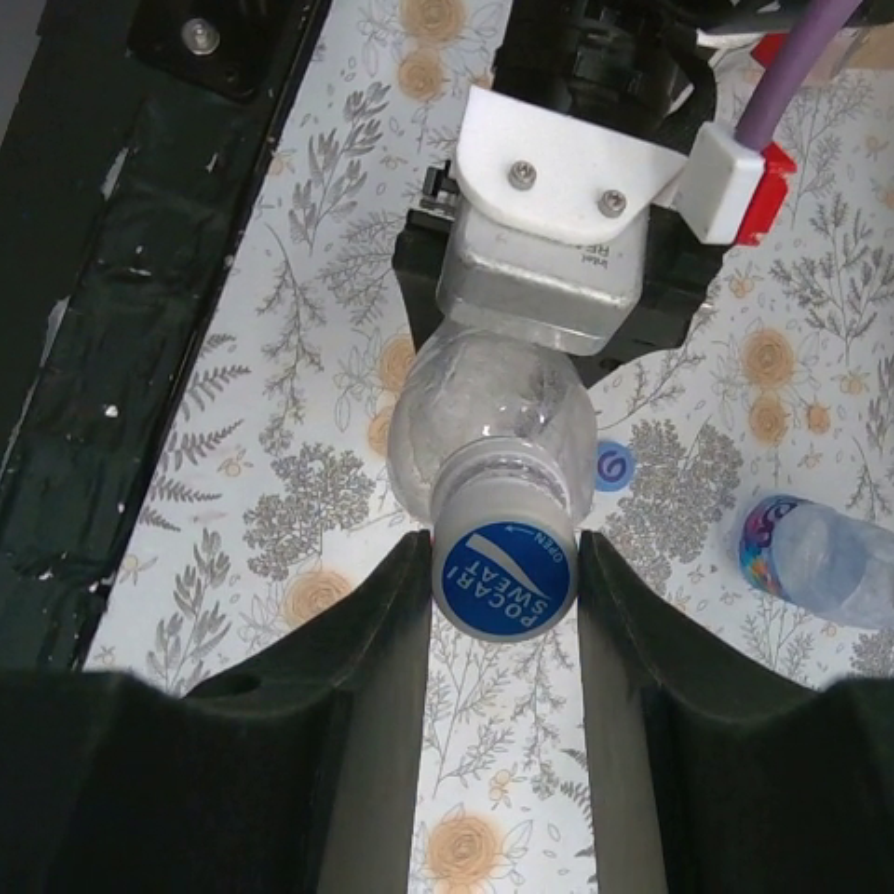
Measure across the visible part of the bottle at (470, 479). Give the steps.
Actual size ≈ 5.0 cm
Endpoints: (391, 466), (590, 501)
Apparent size = √((590 − 391)² + (501 − 466)²) = 202 px
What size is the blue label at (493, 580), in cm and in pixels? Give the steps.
Actual size ≈ 2.4 cm
Endpoints: (442, 580), (570, 580)
Apparent size = 570 − 442 = 128 px
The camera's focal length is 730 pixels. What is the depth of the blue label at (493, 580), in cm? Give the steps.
Distance from the camera = focal length × actual size ÷ apparent size = 730 × 2.4 ÷ 128 = 13.7 cm
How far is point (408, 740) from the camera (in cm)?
11.2
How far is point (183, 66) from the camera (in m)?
0.402
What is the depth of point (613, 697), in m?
0.100
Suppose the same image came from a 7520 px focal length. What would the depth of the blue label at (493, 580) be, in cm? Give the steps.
Distance from the camera = focal length × actual size ÷ apparent size = 7520 × 2.4 ÷ 128 = 141.0 cm
